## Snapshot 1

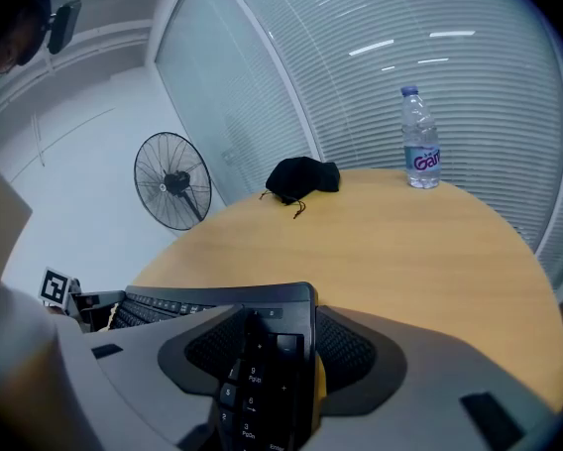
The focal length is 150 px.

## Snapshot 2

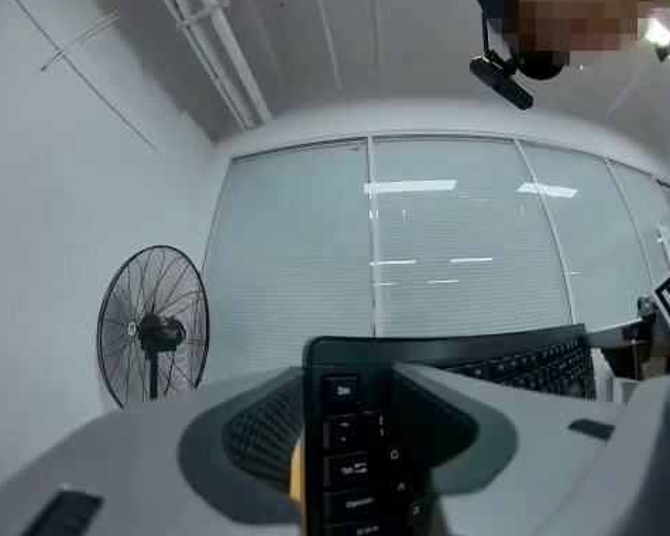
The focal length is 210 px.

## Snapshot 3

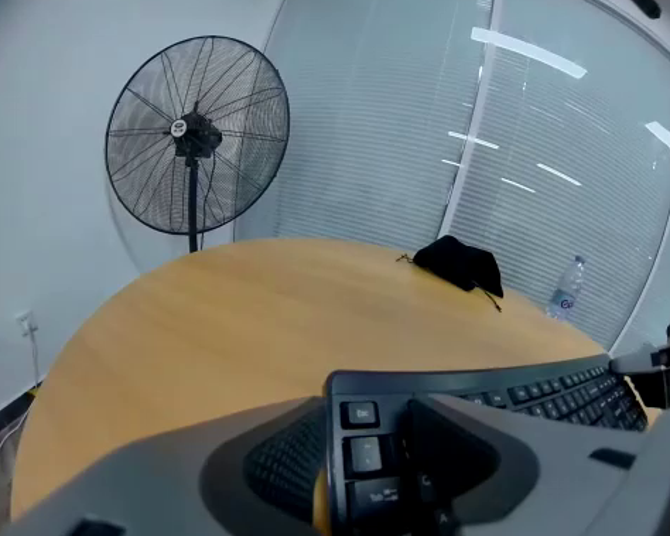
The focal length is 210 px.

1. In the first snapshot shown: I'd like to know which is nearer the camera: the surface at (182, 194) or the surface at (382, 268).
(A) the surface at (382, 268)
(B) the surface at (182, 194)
A
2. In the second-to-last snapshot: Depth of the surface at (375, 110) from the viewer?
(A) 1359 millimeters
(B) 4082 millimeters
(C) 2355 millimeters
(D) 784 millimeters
A
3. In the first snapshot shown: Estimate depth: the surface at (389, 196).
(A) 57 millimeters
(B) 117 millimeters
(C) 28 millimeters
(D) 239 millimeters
D
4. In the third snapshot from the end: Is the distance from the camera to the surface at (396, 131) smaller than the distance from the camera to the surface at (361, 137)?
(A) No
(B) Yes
B
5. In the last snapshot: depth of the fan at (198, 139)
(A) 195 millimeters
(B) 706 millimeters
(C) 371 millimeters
B
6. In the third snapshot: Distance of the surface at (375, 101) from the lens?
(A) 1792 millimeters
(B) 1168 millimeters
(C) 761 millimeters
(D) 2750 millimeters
C
